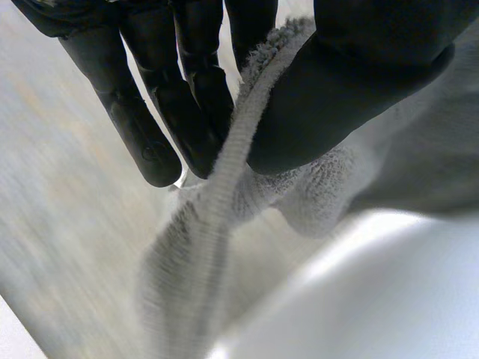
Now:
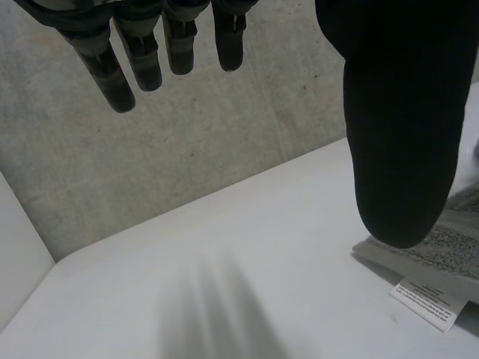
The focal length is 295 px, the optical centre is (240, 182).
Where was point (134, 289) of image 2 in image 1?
out of view
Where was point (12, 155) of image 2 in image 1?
[56, 333]
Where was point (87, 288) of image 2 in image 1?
out of view
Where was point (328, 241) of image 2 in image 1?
out of view
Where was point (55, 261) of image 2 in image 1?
out of view
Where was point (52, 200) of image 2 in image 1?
out of view
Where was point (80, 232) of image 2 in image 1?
out of view
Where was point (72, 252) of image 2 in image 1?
out of view
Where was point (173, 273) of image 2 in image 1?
out of view
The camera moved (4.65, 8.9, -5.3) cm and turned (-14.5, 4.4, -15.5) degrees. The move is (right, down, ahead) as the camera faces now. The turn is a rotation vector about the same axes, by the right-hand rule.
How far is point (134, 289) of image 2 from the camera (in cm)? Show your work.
In image 1: out of view, so can't triangulate
Estimated depth ≈ 39.8 cm
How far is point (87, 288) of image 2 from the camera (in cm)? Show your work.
In image 1: out of view, so can't triangulate
Estimated depth ≈ 44.6 cm
